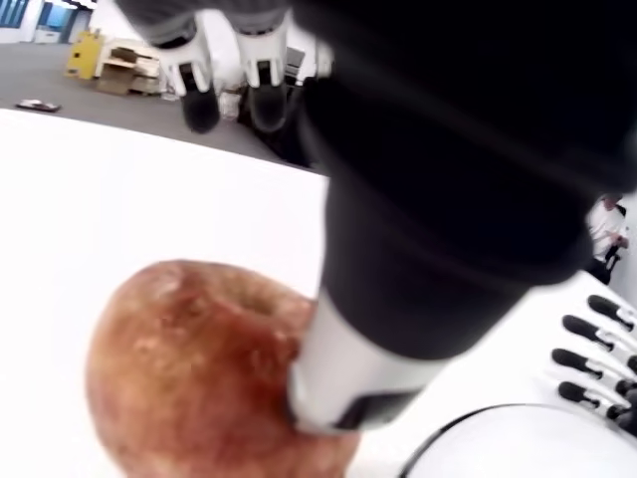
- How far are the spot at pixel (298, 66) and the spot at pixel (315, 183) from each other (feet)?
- 14.2 feet
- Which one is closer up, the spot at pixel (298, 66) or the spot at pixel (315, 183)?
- The spot at pixel (315, 183)
